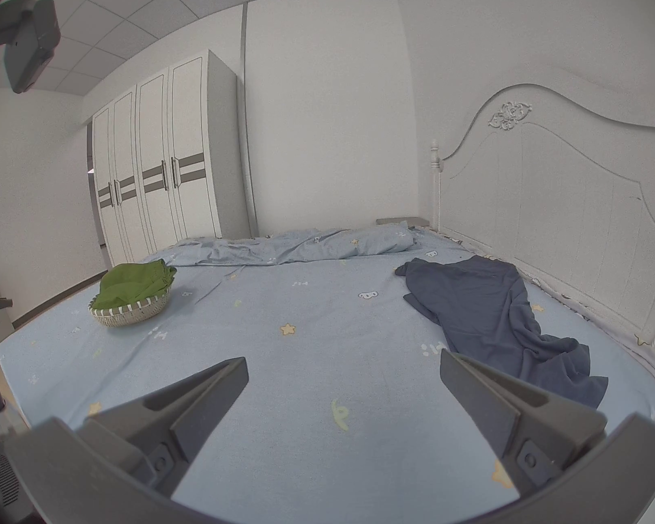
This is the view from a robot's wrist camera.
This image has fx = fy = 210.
<question>depth of the point at 312,266</question>
<answer>32.4 in</answer>
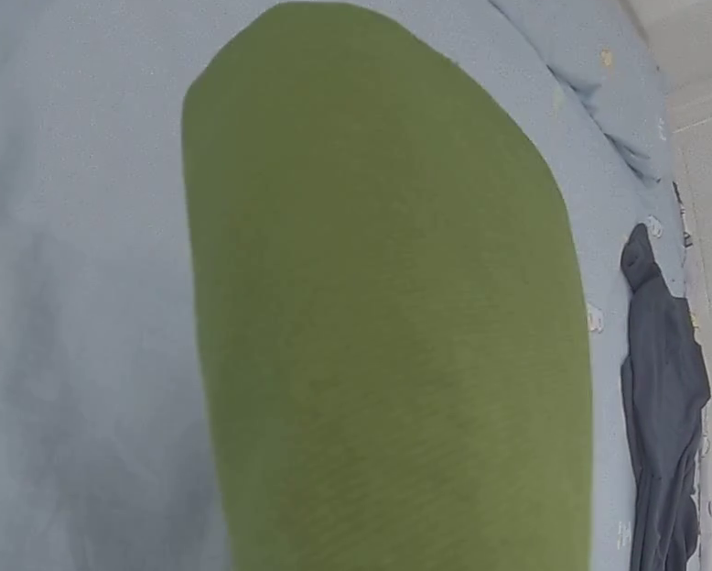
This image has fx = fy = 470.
<question>depth of the point at 132,454</question>
<answer>6.6 in</answer>
